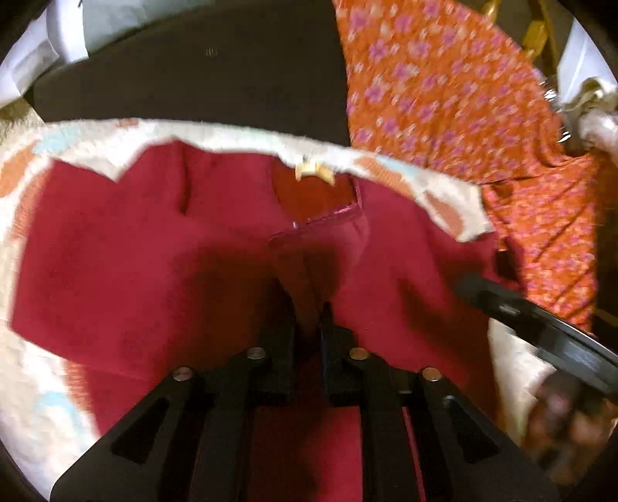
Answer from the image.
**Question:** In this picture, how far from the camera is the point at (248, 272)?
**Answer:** 140 mm

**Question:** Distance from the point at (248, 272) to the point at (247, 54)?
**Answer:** 286 mm

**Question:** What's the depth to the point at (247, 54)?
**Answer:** 223 mm

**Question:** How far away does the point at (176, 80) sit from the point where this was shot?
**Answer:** 223 mm

